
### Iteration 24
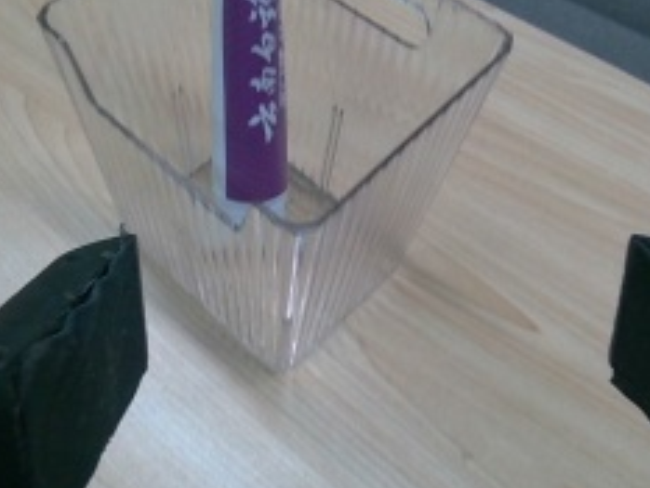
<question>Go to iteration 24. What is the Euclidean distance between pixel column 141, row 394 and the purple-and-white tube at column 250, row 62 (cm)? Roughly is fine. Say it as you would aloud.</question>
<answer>twelve centimetres</answer>

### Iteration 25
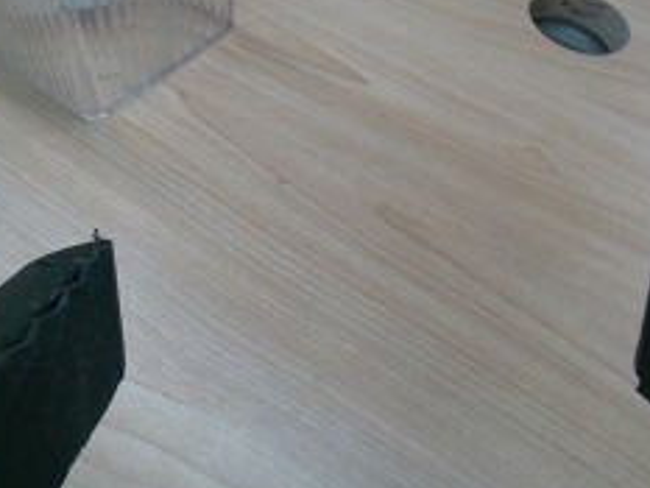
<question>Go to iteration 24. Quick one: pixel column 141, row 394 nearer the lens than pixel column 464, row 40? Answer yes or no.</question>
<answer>no</answer>
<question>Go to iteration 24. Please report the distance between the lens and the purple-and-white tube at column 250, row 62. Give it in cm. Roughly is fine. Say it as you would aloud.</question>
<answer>twenty centimetres</answer>
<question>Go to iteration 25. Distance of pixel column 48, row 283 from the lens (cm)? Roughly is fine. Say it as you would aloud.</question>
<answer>eight centimetres</answer>
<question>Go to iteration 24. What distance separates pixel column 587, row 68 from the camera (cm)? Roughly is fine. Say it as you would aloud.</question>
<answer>thirty-five centimetres</answer>
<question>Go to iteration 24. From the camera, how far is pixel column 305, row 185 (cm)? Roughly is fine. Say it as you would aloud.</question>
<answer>twenty-eight centimetres</answer>
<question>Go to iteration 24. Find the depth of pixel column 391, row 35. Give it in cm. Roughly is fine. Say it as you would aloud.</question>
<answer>twenty centimetres</answer>
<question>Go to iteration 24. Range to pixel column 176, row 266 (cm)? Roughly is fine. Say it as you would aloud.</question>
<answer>twenty-three centimetres</answer>
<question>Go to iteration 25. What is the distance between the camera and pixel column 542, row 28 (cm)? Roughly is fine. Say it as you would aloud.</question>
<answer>thirty centimetres</answer>
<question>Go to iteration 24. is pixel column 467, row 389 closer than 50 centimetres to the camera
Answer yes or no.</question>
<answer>yes</answer>
